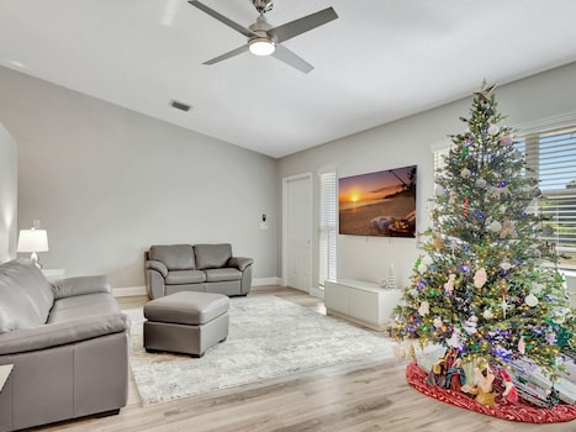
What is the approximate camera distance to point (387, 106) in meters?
4.54

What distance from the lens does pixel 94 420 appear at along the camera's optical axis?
2.49m

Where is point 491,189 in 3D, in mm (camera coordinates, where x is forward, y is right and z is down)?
(2755, 1486, -193)

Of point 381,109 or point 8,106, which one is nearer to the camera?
point 381,109

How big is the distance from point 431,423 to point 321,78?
3316 millimetres

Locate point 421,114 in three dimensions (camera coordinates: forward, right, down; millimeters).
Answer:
(4565, 1600, -1218)

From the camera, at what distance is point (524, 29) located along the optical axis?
275 centimetres

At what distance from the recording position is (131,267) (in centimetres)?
660

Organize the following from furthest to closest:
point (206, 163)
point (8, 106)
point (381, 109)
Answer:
point (206, 163), point (8, 106), point (381, 109)

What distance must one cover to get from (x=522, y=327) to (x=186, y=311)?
107 inches

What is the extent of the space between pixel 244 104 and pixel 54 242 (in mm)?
3706

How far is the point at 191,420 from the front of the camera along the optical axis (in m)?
2.48

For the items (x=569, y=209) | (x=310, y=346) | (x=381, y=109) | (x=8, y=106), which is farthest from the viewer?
(x=8, y=106)

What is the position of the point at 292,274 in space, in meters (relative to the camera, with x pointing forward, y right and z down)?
(7.41, 0.10, 1.14)

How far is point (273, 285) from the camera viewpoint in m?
7.74

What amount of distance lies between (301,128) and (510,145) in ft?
11.4

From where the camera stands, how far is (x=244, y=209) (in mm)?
7646

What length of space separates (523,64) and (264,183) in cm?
529

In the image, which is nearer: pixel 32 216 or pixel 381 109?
pixel 381 109

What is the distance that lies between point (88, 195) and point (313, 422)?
544 cm

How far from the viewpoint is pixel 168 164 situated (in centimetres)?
694

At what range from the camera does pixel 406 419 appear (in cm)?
247

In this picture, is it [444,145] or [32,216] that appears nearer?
[444,145]
